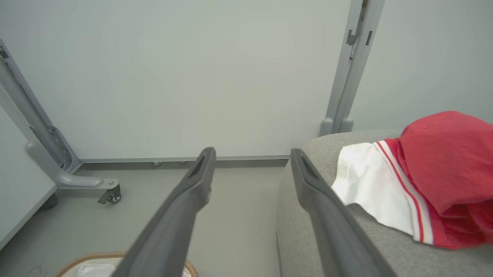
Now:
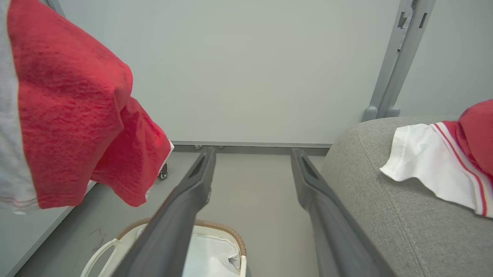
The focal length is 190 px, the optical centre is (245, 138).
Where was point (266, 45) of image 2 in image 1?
[222, 59]
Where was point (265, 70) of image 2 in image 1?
[223, 84]
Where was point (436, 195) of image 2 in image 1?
[378, 220]
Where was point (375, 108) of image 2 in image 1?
[331, 120]
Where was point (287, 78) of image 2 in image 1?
[245, 92]
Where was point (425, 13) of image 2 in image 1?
[370, 31]
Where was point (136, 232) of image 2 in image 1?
[76, 270]
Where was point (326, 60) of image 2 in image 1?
[282, 74]
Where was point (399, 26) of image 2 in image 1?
[348, 43]
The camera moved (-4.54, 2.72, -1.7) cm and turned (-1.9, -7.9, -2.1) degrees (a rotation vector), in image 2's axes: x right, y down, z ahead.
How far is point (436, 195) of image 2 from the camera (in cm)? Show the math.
Same point in image 1: (378, 220)
Lens distortion: too large to triangulate
Estimated depth ≈ 20.7 cm
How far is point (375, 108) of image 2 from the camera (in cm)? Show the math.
Same point in image 1: (331, 120)
Lens distortion: small
With the camera's turn undone = (331, 120) rotated by (1.9, 7.9, 2.1) degrees = (366, 116)
Disparity in x = 366 - 375 = -9 px, too small to triangulate
Estimated depth ≈ 59.6 cm
